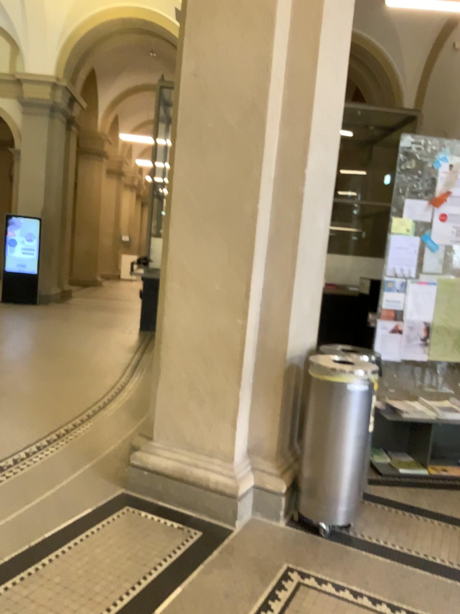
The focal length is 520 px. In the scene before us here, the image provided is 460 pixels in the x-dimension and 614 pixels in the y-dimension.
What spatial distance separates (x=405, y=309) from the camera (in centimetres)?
385

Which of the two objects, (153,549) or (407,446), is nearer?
(153,549)

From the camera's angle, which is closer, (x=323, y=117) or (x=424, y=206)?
(x=323, y=117)

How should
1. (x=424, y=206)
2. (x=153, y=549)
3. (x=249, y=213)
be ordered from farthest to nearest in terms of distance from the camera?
(x=424, y=206)
(x=249, y=213)
(x=153, y=549)

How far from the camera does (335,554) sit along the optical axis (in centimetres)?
257

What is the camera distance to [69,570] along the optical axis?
2.25m

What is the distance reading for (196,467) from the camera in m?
2.87

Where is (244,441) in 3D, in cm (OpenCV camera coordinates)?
(7, 75, 284)

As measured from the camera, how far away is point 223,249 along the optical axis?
9.12ft

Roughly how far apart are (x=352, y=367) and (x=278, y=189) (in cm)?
103

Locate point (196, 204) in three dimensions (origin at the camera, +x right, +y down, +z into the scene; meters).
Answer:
(-0.19, -0.55, 2.84)

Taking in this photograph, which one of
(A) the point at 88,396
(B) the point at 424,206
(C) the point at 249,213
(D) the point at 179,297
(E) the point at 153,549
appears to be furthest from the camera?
(A) the point at 88,396

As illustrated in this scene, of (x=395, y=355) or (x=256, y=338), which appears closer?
(x=256, y=338)

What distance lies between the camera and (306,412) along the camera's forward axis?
2805mm

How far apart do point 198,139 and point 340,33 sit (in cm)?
95

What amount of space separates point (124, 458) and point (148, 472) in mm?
591

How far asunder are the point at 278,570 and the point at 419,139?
3122 mm

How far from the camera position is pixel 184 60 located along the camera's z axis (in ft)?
9.36

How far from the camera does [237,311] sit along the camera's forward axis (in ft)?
8.98

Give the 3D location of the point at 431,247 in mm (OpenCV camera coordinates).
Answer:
(1468, -426, 3797)

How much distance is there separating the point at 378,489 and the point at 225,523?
121 cm

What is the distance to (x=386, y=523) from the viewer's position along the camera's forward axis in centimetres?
294

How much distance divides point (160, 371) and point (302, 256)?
3.45 ft
